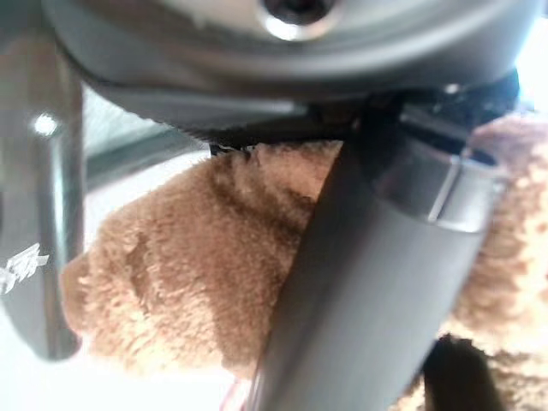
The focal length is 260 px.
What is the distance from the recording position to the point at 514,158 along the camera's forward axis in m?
0.063

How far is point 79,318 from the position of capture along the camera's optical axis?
0.243 ft

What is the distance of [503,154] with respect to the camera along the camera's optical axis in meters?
0.064

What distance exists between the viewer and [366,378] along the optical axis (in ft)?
0.231

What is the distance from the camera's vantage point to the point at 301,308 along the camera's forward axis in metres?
0.071

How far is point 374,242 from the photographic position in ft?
0.200

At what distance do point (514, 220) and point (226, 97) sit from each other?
0.076 meters

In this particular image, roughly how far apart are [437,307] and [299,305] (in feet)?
0.115

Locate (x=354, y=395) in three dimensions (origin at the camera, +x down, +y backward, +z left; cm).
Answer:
(5.0, -7.2, -1.9)

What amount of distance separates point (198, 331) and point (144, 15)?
3.02 inches

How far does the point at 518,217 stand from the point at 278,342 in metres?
0.072

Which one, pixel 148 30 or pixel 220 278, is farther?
pixel 220 278

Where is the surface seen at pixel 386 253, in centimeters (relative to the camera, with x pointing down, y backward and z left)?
(0.9, -6.1, -2.3)

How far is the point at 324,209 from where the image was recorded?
7.0cm

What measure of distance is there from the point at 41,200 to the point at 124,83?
0.258 metres

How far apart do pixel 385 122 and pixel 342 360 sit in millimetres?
61

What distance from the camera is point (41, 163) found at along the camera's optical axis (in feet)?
0.731

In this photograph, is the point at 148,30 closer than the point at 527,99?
Yes

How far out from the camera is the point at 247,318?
8.0 centimetres

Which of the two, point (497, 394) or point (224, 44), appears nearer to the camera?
point (224, 44)

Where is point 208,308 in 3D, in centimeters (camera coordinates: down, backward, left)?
(2.8, -7.8, 2.4)
